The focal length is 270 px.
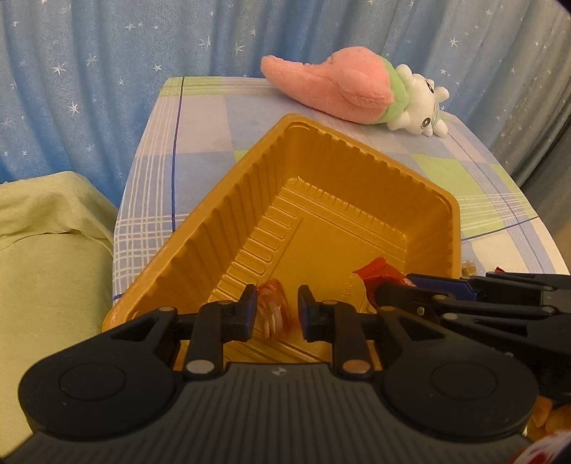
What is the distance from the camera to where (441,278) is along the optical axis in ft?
0.485

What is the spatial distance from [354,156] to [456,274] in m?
0.154

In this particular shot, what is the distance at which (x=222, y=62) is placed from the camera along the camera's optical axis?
49.1 centimetres

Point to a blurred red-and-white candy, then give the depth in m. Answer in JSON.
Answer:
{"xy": [273, 313], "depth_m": 0.191}

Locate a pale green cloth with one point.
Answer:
[46,228]

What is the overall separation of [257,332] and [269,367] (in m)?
0.144

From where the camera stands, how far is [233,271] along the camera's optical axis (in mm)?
224

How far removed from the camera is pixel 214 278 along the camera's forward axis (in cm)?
20.8

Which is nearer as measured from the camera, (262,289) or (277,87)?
(262,289)

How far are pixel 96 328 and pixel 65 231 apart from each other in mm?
285

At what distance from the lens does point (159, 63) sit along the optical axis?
0.452 m

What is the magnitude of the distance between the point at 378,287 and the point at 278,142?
159 mm

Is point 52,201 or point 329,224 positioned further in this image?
point 52,201

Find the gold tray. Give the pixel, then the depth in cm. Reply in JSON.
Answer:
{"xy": [250, 200], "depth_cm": 22.6}

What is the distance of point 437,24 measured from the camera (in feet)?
1.506

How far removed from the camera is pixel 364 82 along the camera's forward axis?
1.080 ft

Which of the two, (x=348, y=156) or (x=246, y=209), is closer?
(x=246, y=209)

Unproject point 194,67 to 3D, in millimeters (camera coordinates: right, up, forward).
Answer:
(-180, 338, 474)

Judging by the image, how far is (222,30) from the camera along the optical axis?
0.431m

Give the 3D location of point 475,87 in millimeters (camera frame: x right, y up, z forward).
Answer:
(710, 501, 662)
